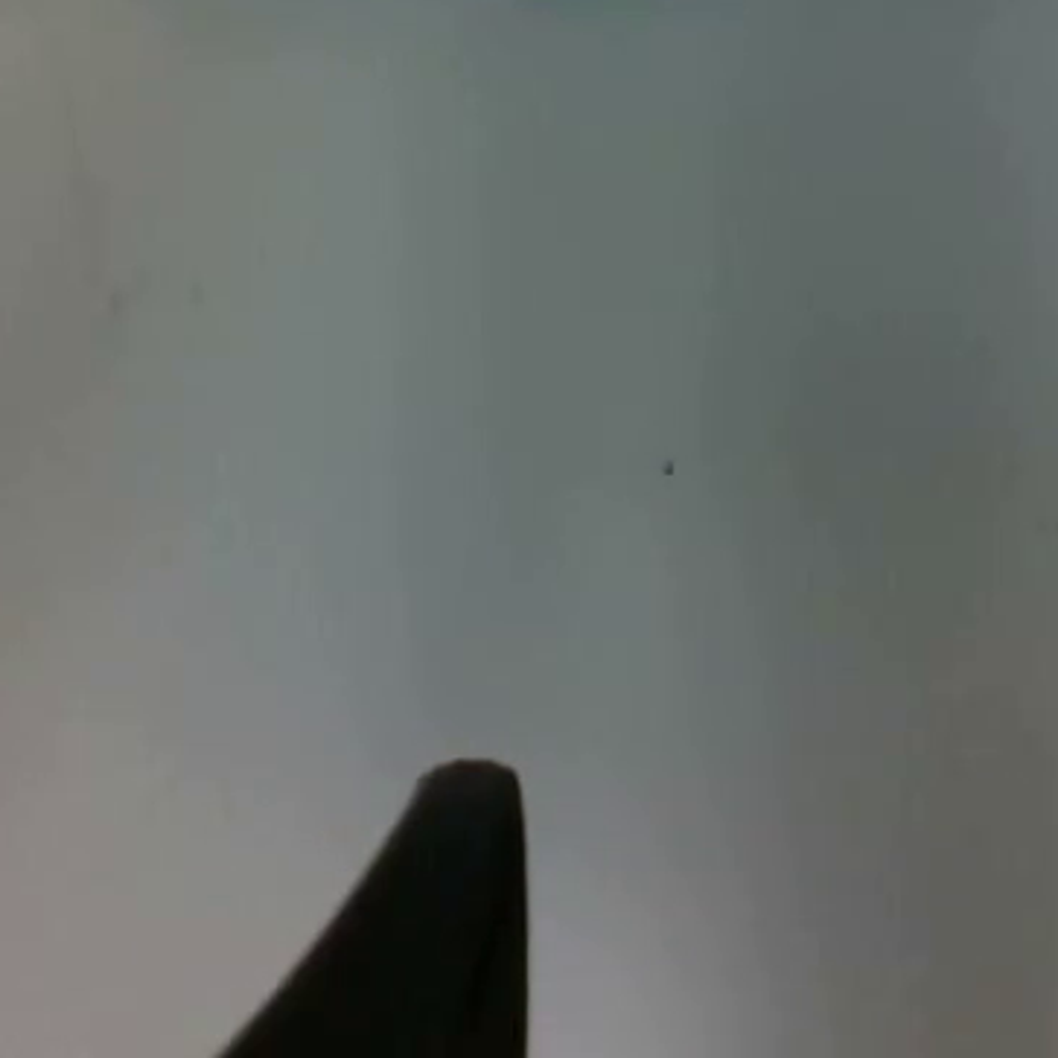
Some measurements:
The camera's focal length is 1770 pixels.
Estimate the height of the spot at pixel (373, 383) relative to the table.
0 inches
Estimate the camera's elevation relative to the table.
13 inches
